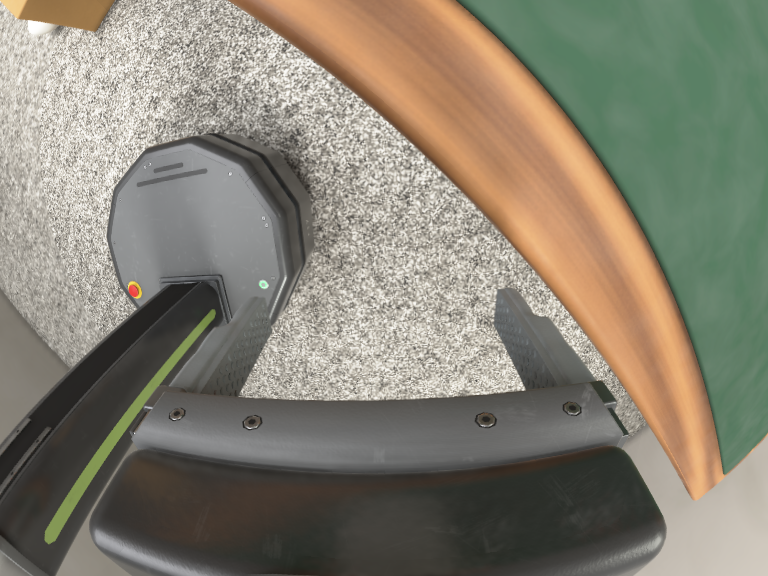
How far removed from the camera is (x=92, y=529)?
37 millimetres

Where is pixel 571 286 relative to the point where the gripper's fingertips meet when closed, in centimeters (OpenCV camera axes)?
(10.8, -1.2, 1.3)

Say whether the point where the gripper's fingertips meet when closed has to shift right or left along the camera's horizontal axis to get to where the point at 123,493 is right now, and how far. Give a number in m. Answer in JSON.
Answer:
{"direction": "left", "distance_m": 0.049}

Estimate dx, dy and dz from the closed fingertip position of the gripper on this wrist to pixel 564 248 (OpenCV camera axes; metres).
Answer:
(0.098, -0.032, 0.004)

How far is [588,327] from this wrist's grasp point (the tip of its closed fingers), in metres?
0.13

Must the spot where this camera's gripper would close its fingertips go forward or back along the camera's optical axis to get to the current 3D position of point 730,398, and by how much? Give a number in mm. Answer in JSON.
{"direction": "forward", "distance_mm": 51}

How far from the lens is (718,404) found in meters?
0.22

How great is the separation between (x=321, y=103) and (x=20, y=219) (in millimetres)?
1440

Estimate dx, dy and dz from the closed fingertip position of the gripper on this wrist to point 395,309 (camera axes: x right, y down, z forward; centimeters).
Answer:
(3.5, 5.2, 85.6)

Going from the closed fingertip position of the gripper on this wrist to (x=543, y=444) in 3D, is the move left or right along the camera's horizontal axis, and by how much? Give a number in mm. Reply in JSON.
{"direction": "right", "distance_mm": 33}

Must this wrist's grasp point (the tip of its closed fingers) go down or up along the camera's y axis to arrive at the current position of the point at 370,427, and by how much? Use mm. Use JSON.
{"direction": "down", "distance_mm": 18}

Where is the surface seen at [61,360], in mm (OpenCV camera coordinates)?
(-1630, 366, 1184)

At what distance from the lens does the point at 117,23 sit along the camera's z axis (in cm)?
62.9

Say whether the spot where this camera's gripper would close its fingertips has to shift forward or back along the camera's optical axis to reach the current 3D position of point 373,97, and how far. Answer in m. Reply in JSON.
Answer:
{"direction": "back", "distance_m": 0.021}

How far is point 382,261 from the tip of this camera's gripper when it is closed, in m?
0.80

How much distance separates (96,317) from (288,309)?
885mm

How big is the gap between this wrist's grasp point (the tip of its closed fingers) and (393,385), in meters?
1.03

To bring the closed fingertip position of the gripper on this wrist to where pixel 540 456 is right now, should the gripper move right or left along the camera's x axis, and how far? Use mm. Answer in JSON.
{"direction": "right", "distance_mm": 32}

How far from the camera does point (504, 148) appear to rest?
0.15 meters

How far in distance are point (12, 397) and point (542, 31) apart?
198.0 cm
